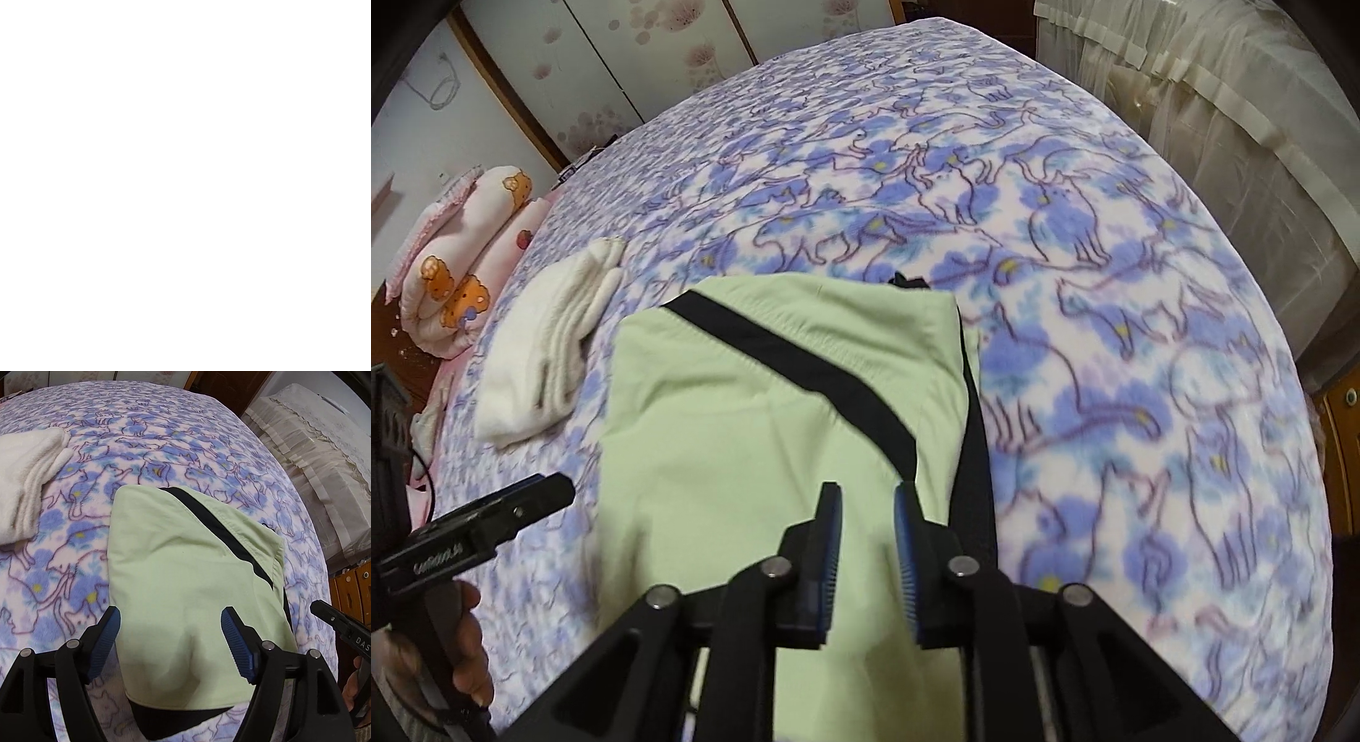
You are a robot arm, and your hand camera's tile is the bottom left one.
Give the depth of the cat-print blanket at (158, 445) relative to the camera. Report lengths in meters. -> about 0.350 meters
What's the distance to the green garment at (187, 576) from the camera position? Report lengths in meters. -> about 0.205 meters
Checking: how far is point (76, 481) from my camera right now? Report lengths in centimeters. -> about 23.9 centimeters
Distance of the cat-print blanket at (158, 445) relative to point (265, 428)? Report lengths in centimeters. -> about 126.4 centimeters
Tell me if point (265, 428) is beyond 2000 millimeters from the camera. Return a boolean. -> false
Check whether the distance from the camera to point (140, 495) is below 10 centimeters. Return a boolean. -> false
